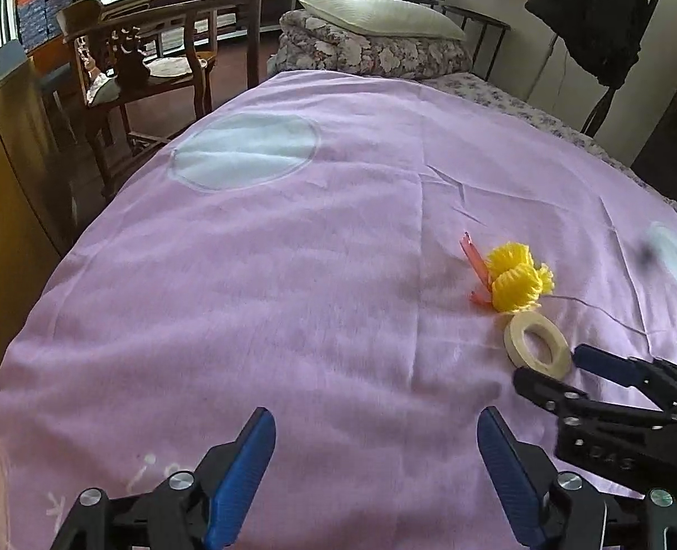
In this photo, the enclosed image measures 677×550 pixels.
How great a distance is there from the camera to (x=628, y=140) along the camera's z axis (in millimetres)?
995

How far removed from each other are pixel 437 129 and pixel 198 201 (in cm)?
28.9

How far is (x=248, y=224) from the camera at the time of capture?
0.258 m

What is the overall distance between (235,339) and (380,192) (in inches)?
6.91

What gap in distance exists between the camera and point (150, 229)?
252mm

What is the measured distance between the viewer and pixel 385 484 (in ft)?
0.496

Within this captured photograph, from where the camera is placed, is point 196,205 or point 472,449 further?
point 196,205

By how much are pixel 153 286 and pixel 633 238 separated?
50.3 cm

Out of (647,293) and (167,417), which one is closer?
(167,417)

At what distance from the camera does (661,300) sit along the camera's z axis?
0.829 feet

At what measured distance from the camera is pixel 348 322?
0.211m

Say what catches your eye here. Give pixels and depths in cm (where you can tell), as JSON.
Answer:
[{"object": "yellow wad", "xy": [518, 278], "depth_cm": 20.5}, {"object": "red scrap", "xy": [474, 259], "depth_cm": 22.8}, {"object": "bedspread", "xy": [293, 278], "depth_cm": 22.9}, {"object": "dark coat", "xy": [599, 5]}, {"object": "tape roll", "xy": [537, 339], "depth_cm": 21.3}, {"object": "pillow", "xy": [380, 16]}]

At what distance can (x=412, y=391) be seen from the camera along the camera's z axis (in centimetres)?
18.6

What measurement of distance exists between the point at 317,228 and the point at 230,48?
298.3cm

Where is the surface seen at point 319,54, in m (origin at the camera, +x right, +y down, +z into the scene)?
(-0.087, -0.780, 1.035)

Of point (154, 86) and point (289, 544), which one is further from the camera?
point (154, 86)

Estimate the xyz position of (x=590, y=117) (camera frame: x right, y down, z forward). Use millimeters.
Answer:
(1003, -710, 1041)

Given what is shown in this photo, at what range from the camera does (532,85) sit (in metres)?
1.285
